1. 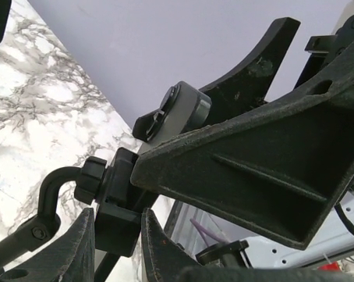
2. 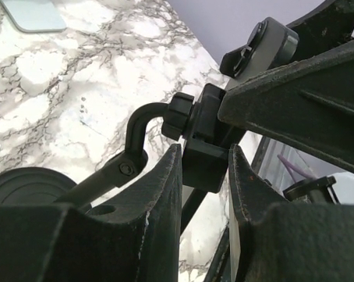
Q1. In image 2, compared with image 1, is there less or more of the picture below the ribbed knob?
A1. more

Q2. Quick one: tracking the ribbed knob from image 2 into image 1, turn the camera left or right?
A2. left

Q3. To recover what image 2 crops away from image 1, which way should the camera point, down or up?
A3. up

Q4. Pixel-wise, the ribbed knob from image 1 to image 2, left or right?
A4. right

